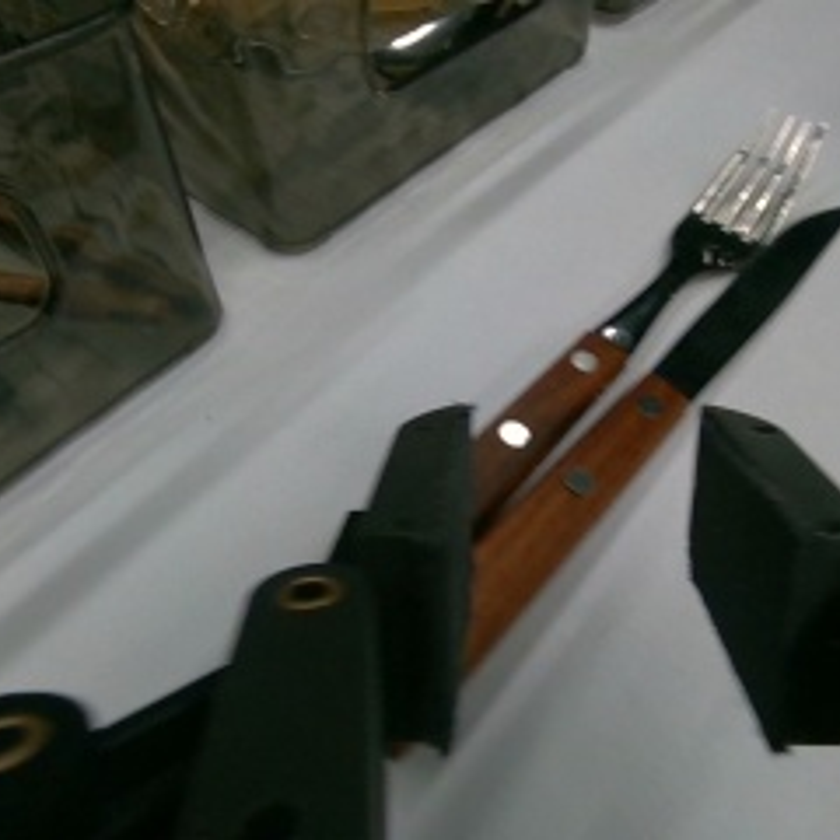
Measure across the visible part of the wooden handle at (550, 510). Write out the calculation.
True size ≈ 1.4 cm
Edge pixels: (530, 494), (584, 538)
Size in the image = √((584 − 530)² + (538 − 494)²) = 70 px
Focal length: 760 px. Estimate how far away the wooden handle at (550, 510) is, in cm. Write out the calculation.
Distance from the camera = focal length × true size / size in the image = 760 × 1.4 / 70 = 15.2 cm
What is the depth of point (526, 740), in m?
0.134
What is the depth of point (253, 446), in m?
0.168
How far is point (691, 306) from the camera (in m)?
0.202
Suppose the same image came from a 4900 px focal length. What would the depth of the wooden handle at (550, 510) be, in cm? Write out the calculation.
Distance from the camera = focal length × true size / size in the image = 4900 × 1.4 / 70 = 98.0 cm
